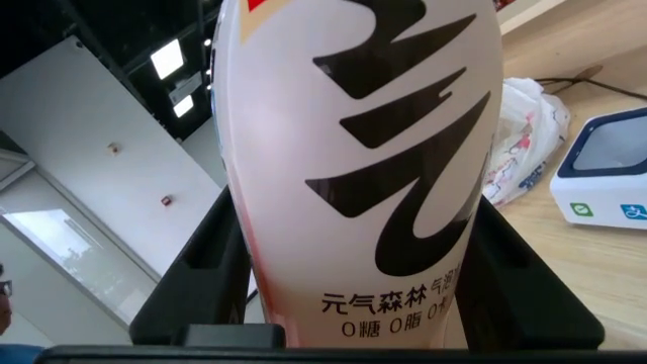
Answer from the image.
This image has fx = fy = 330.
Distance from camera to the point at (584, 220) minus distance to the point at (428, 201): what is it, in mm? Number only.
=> 288
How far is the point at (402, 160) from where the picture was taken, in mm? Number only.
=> 61
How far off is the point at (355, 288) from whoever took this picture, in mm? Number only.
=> 72
